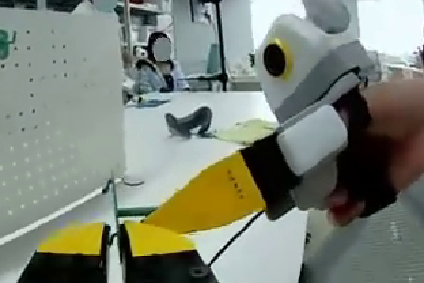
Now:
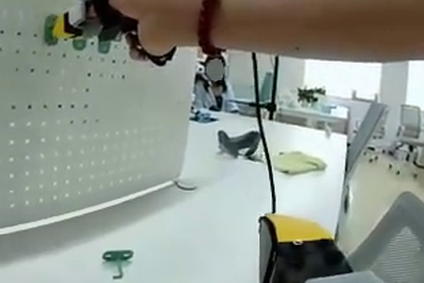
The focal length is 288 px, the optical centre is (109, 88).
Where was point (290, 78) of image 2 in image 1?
[238, 45]
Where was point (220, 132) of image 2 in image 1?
[167, 115]
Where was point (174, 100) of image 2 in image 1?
[99, 92]
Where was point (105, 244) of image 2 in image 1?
hidden
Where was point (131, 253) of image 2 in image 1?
hidden
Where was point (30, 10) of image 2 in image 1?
out of view
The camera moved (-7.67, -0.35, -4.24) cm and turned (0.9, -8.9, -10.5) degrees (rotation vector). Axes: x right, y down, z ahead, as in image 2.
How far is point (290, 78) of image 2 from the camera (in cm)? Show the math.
Same point in image 1: (238, 45)
Lens distortion: too large to triangulate
Estimated depth ≈ 499.6 cm
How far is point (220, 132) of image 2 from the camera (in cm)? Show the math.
Same point in image 1: (167, 115)
Lens distortion: too large to triangulate
Estimated depth ≈ 96.4 cm
